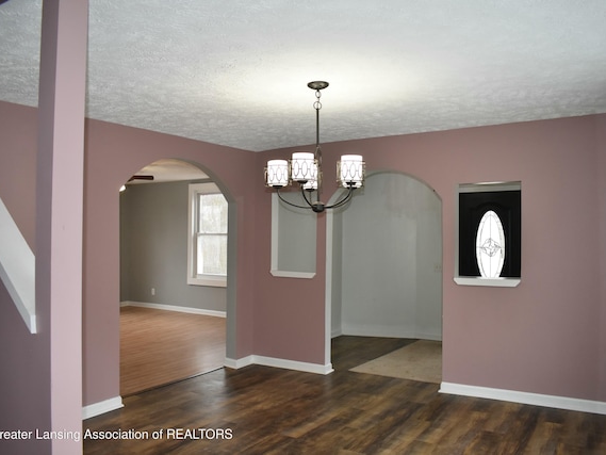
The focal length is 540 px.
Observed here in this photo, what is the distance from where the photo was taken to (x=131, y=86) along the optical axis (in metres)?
3.51

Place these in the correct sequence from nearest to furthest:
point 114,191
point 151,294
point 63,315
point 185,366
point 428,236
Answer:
1. point 63,315
2. point 114,191
3. point 185,366
4. point 428,236
5. point 151,294

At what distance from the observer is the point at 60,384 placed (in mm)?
1956

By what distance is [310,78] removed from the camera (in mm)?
3366

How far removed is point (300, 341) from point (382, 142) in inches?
89.4

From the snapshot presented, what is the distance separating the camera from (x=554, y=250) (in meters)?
4.55

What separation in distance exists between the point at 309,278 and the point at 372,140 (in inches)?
62.9

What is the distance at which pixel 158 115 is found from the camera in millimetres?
4327

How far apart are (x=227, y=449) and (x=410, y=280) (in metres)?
4.49

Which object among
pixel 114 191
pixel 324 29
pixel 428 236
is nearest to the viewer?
pixel 324 29

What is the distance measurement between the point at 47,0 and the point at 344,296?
6.41m

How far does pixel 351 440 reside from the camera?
12.5 ft

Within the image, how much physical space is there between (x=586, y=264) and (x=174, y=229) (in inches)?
289

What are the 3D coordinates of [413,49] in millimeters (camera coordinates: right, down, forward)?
(584, -938, 2837)

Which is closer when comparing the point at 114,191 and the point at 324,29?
the point at 324,29

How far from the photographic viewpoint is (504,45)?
275 cm

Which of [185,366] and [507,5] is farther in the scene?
[185,366]

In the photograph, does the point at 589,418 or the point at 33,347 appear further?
the point at 589,418

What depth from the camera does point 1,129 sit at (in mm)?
3896

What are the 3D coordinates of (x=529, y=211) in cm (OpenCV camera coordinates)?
(196, -14, 466)

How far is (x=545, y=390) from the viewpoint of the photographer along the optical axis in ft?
14.9

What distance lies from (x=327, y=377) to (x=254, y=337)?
1047mm

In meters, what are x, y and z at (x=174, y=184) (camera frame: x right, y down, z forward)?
(-2.44, -0.81, 10.13)
